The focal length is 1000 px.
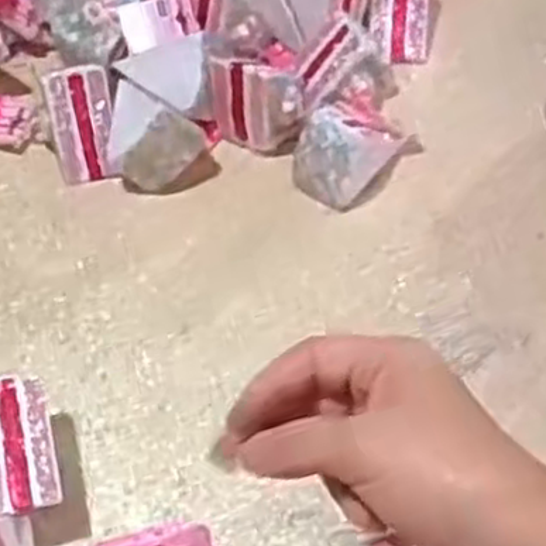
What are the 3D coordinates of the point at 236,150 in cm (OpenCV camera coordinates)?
(-3.0, -9.9, 80.9)

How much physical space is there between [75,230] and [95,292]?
60 mm

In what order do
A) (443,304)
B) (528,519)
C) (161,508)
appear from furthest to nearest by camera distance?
(443,304), (161,508), (528,519)

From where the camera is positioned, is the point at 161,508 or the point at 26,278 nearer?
the point at 161,508

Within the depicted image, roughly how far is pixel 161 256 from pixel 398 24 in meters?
0.285

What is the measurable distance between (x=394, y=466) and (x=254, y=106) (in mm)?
455

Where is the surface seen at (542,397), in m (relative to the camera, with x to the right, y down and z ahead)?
(0.183, 0.084, 0.693)

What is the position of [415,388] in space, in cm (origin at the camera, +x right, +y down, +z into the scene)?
(5.1, 4.1, 36.3)

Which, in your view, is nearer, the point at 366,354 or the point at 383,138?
the point at 366,354

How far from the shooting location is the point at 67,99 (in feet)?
2.559

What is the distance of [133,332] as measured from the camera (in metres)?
0.726

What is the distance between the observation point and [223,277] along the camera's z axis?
750 mm

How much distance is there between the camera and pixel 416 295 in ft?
2.391

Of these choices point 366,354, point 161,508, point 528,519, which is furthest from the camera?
point 161,508

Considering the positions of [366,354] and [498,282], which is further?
[498,282]

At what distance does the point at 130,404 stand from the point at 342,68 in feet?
1.028

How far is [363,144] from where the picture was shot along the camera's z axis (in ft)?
2.432

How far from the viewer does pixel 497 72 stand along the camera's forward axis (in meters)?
0.852

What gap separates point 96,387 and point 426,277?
251mm

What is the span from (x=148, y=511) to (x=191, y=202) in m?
0.251

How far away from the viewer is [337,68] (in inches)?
31.35

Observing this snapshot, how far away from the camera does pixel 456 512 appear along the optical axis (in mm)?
340

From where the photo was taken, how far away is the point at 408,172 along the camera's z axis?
79.1 centimetres
